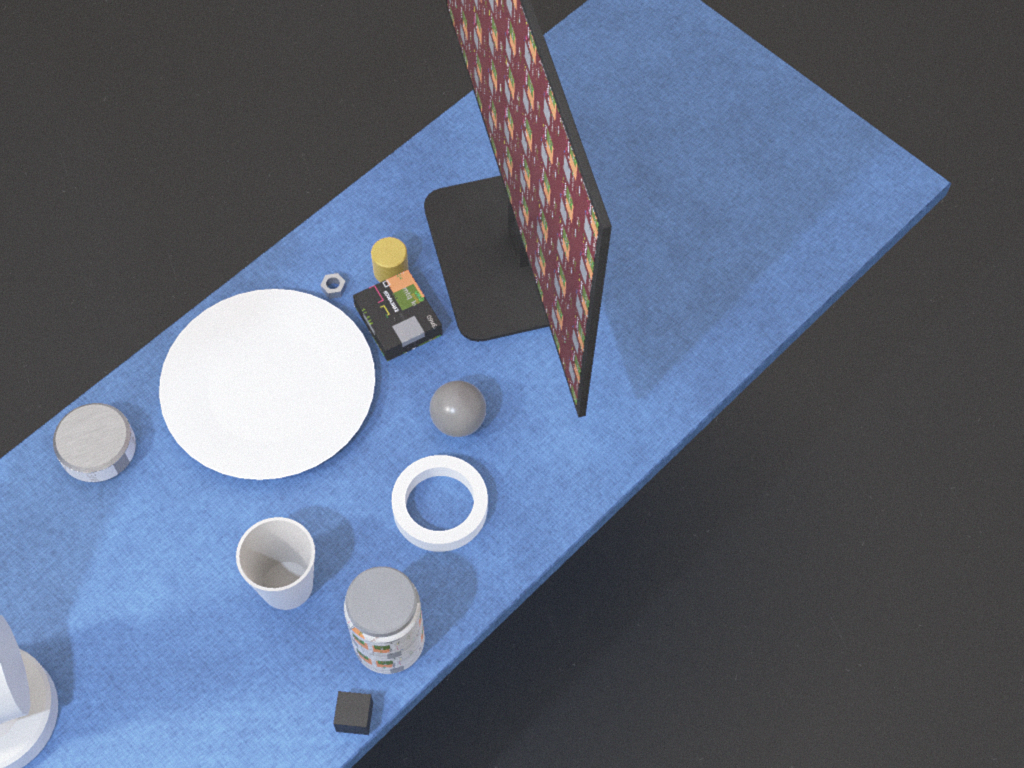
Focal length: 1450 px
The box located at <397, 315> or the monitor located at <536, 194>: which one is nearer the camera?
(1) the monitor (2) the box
1
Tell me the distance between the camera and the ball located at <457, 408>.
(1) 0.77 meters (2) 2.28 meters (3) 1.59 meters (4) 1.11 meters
3
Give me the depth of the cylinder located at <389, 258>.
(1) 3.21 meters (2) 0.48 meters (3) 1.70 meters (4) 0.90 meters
3
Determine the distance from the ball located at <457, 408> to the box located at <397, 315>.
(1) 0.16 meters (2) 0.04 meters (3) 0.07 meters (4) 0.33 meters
1
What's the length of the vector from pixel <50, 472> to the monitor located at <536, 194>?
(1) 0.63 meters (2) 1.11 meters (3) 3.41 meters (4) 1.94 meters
1
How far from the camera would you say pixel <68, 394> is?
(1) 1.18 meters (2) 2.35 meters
2
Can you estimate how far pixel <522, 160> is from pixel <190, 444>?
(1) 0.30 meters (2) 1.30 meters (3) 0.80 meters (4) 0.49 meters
4
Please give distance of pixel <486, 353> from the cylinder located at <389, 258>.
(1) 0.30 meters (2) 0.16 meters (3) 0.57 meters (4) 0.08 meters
2
